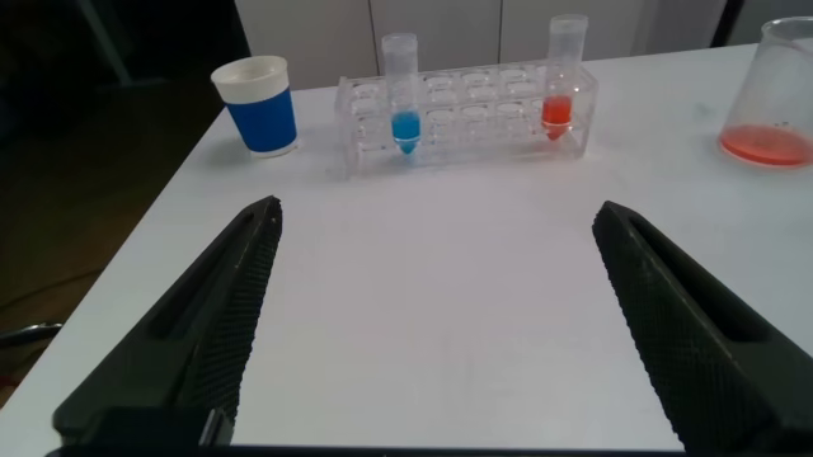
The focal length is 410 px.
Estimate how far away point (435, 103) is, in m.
0.382
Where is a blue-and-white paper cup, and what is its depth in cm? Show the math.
Pixel: (255, 113)
Endpoints: (247, 58), (261, 155)
Span in pixels = √((261 - 247)² + (155 - 58)²) = 98 px
Actual span ≈ 10.6 cm
Depth = focal length × actual span / span in pixels = 410 × 10.6 / 98 = 44.3 cm
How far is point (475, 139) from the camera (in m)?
0.406
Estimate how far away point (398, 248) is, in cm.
33.0
